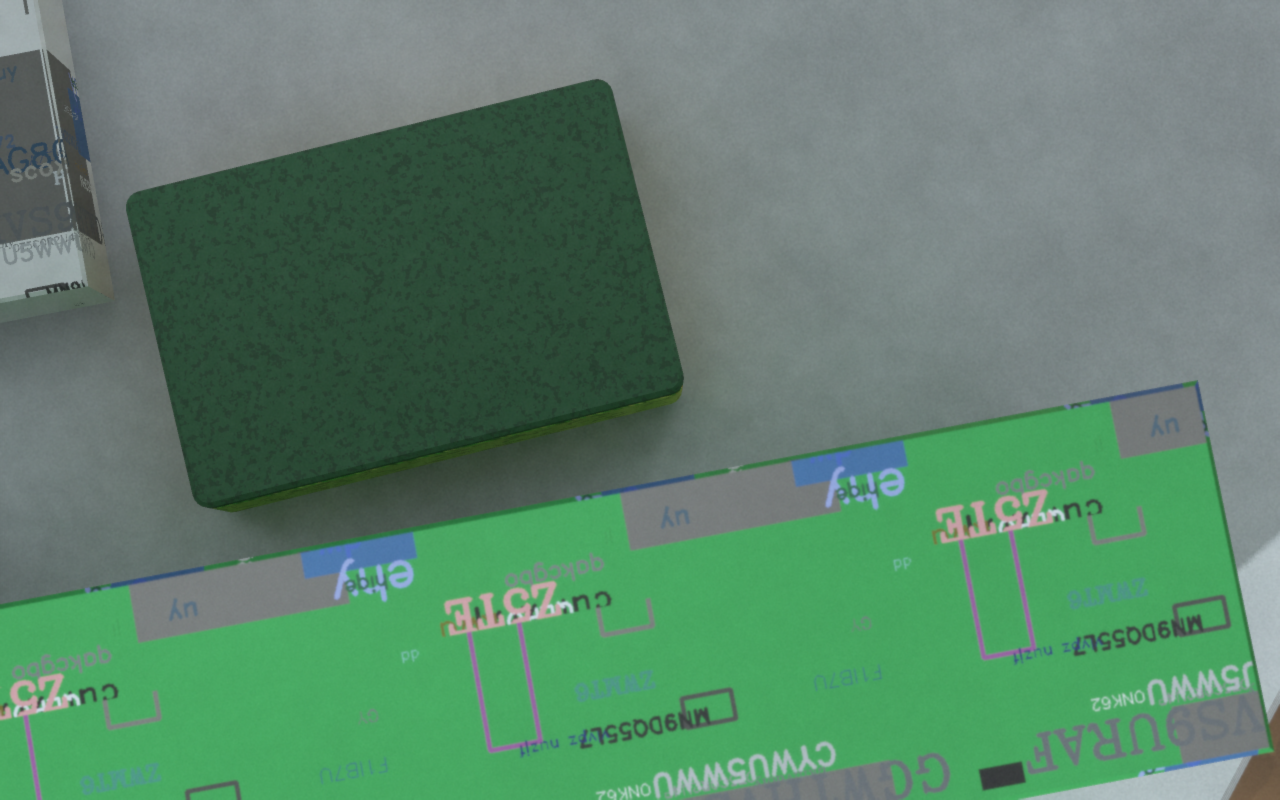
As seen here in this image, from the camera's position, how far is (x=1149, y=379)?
53.0 cm

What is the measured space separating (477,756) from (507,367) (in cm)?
14.9

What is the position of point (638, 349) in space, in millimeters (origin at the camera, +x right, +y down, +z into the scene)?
(0, -10, 500)

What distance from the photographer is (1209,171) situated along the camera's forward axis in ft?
1.750

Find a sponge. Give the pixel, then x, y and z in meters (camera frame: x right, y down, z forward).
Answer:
[405,297], at (-0.048, -0.021, 0.501)

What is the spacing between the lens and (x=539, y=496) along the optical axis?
0.529 m

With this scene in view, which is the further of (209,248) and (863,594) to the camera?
(209,248)

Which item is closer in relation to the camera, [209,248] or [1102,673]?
[1102,673]

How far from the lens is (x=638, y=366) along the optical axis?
19.66 inches

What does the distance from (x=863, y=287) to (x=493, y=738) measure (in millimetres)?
198

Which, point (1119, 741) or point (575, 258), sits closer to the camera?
point (1119, 741)

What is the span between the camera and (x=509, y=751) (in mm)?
362

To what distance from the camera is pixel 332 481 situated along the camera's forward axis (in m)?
0.509

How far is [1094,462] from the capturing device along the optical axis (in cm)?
36.5

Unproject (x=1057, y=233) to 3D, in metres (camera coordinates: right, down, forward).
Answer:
(0.091, -0.036, 0.533)

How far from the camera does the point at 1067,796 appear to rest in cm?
52.3

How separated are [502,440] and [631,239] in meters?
0.051

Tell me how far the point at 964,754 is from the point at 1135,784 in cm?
17.4
